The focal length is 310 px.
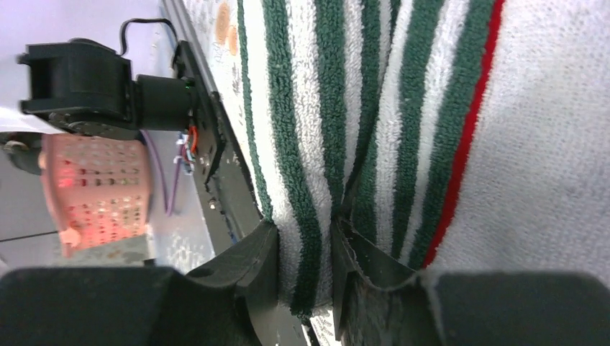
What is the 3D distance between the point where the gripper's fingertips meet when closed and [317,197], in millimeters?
37

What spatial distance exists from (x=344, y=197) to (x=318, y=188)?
0.015 metres

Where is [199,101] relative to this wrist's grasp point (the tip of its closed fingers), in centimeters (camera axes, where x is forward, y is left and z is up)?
(20.6, 12.3, 10.3)

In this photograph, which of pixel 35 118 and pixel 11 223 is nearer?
pixel 35 118

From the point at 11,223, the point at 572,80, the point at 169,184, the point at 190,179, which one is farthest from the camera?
the point at 11,223

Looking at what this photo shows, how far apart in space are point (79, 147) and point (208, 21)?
47.3 cm

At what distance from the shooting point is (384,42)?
10.8cm

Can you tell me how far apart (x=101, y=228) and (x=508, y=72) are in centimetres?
82.0

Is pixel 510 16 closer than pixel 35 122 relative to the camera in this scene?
Yes

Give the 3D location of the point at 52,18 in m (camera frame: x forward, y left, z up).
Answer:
(0.508, 0.420, 0.260)

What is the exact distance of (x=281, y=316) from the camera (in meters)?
0.244

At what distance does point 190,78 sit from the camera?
373 mm

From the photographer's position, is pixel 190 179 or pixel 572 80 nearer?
pixel 572 80

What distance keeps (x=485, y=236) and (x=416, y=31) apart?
69 mm

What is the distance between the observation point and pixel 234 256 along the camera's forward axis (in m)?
0.086

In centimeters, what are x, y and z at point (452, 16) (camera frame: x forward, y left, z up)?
(9.2, -4.3, 4.8)

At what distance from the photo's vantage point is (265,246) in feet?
0.312

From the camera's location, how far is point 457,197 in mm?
102

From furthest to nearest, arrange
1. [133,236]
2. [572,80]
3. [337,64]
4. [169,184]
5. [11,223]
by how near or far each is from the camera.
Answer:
[11,223]
[133,236]
[169,184]
[337,64]
[572,80]

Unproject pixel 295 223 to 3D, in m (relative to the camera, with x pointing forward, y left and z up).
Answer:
(0.113, 0.005, -0.017)

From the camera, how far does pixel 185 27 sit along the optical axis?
1.394 feet

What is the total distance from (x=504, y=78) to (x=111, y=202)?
0.743 m

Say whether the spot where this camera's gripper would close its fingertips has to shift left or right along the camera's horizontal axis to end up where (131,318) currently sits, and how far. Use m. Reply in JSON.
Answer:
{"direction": "left", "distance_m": 0.017}

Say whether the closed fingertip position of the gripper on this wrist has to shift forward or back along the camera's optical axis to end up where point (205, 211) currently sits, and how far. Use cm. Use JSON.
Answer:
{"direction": "forward", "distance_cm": 22.5}

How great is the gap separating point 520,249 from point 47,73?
380 mm

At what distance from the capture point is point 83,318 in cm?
3.1

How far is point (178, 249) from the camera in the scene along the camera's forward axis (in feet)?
1.682
